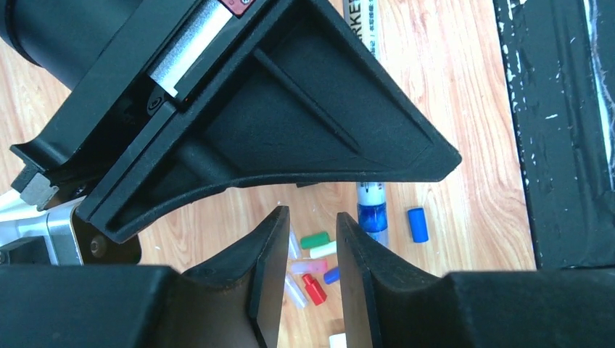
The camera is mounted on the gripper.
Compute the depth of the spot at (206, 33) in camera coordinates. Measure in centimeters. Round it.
About 8 centimeters from the camera.

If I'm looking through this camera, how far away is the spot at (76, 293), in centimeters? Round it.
Maybe 3 centimeters.

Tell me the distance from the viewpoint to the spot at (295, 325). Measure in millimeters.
Estimated at 355 millimeters.

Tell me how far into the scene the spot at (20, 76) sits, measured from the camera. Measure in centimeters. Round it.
Depth: 41 centimeters.

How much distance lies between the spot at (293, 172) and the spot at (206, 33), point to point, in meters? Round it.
They're about 0.05 meters apart.

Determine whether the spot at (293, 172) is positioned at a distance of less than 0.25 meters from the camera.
Yes

